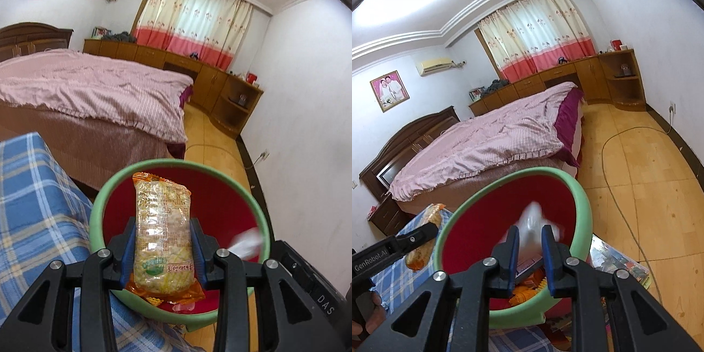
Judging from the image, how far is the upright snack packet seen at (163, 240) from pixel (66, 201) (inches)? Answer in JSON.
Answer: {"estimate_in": 6.9}
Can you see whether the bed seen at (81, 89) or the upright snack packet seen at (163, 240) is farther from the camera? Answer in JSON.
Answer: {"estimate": "bed"}
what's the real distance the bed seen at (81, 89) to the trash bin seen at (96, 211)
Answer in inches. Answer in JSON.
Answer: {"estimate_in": 26.3}
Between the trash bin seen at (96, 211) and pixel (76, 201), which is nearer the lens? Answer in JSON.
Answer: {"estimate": "trash bin seen at (96, 211)"}
